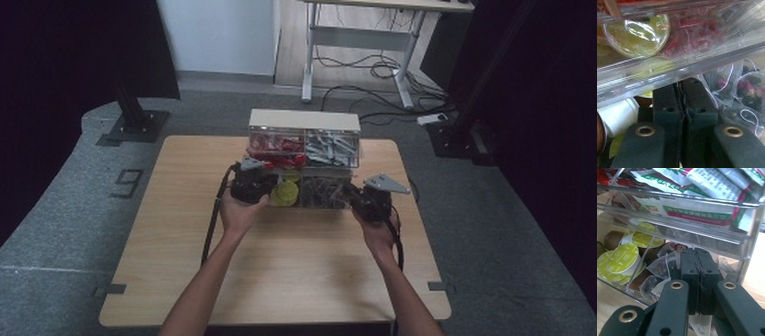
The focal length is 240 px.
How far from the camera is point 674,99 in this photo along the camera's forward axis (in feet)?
0.299

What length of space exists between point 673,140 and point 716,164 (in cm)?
1.7

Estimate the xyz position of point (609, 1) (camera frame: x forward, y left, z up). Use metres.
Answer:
(0.041, 0.012, 0.014)

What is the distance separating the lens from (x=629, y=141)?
70mm

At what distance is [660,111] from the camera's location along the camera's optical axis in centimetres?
8.4

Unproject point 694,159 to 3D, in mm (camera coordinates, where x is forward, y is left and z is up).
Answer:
(85, -5, -27)

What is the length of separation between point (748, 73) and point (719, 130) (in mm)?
197

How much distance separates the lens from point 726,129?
7.9cm

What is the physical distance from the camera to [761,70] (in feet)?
0.874

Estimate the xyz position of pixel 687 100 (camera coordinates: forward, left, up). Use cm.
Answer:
(9.2, -0.2, -0.6)

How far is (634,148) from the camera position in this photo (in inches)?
2.63

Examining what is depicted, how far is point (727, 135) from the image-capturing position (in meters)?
0.075

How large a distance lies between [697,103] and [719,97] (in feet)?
0.531

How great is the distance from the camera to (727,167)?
0.066 m

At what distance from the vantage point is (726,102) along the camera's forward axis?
9.88 inches
